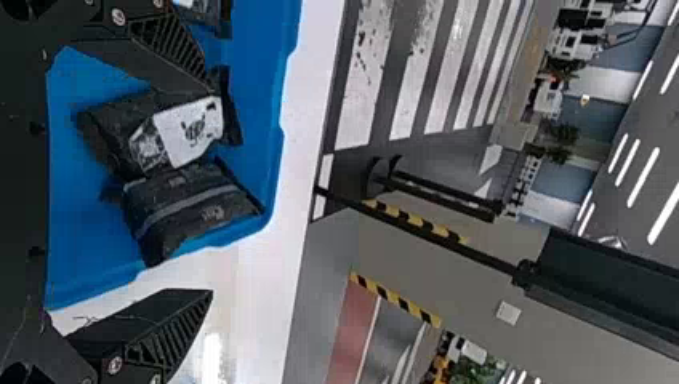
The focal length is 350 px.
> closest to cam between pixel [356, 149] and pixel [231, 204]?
pixel [231, 204]
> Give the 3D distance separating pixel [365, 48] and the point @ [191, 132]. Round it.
1.8 meters
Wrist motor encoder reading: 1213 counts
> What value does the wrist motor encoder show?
The wrist motor encoder reads 1213 counts.
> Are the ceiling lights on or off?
The ceiling lights are on.
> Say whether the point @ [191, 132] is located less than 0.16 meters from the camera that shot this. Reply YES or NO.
NO
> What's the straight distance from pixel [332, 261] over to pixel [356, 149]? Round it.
0.9 meters
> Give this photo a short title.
Gripper over packets in a bin
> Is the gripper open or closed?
Open
